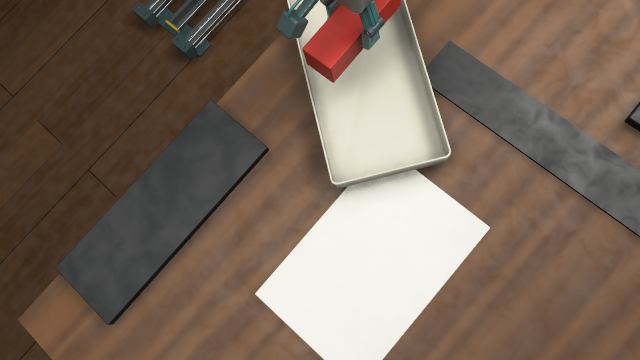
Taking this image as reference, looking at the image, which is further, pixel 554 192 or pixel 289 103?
pixel 289 103

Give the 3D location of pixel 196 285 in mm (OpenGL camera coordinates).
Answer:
(-188, -161, -749)

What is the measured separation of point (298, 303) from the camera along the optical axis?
720mm

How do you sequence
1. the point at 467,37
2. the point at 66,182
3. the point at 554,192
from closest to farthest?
the point at 554,192
the point at 467,37
the point at 66,182

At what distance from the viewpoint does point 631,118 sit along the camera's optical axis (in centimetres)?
71.0

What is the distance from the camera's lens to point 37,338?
76.0 centimetres

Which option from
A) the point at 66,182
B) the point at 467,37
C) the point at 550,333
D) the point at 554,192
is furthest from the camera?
the point at 66,182

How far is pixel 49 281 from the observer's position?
5.124 ft

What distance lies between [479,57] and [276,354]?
55.1cm

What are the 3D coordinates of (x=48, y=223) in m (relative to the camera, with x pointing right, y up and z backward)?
(-0.889, -0.142, -1.609)

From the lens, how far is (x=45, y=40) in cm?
177.9

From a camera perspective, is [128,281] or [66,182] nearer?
[128,281]

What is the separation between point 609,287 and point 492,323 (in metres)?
0.167

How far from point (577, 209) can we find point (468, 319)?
0.224 m

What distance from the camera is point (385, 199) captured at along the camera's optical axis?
740mm

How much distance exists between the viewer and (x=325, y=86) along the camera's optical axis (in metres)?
0.785

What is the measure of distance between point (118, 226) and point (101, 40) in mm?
1224

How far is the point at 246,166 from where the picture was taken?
0.767 m

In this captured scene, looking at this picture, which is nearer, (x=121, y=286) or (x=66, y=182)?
(x=121, y=286)

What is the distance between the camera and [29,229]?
5.290 feet

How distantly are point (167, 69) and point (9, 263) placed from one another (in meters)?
0.816

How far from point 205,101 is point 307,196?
99.7 cm

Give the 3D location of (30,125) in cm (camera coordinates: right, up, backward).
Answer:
(-100.4, 18.9, -170.4)
